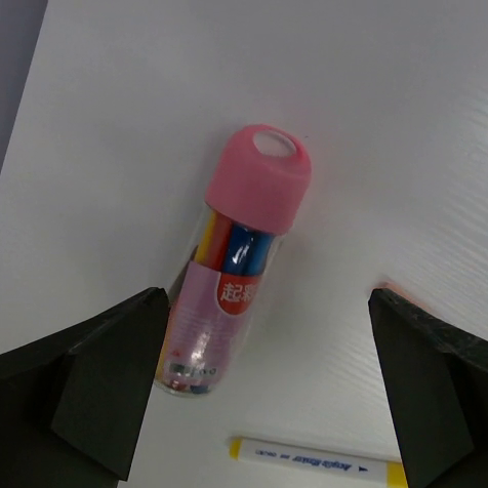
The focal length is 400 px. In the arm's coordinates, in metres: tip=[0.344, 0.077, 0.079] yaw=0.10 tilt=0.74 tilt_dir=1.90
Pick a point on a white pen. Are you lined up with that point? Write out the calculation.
White pen: at (245, 450)
Going straight down, the gripper lands at: (297, 261)
Error right in the picture ~ -0.032 m
Error up in the picture ~ -0.117 m
Picture right, in the arm's axes = (cos(yaw), sin(yaw)) = (cos(0.10), sin(0.10)) = (0.995, 0.100)
Picture up, in the arm's axes = (-sin(yaw), cos(yaw)) = (-0.100, 0.995)
Move = error right * picture right + error up * picture up = -0.032 * (0.995, 0.100) + (-0.117) * (-0.100, 0.995) = (-0.020, -0.120) m
New position = tip + move = (0.344, 0.077) + (-0.020, -0.120) = (0.324, -0.043) m
Length of the move = sqrt((-0.020)**2 + (-0.120)**2) = 0.122 m
Lined up (within 0.02 m)? 0.122 >= 0.02, so no
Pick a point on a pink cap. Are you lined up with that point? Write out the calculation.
Pink cap: at (256, 189)
Going straight down, the gripper lands at: (297, 261)
Error right in the picture ~ -0.011 m
Error up in the picture ~ 0.038 m
Picture right, in the arm's axes = (cos(yaw), sin(yaw)) = (cos(0.10), sin(0.10)) = (0.995, 0.100)
Picture up, in the arm's axes = (-sin(yaw), cos(yaw)) = (-0.100, 0.995)
Move = error right * picture right + error up * picture up = -0.011 * (0.995, 0.100) + 0.038 * (-0.100, 0.995) = (-0.015, 0.037) m
New position = tip + move = (0.344, 0.077) + (-0.015, 0.037) = (0.329, 0.114) m
Length of the move = sqrt((-0.015)**2 + 0.037**2) = 0.040 m
Lined up (within 0.02 m)? 0.040 >= 0.02, so no
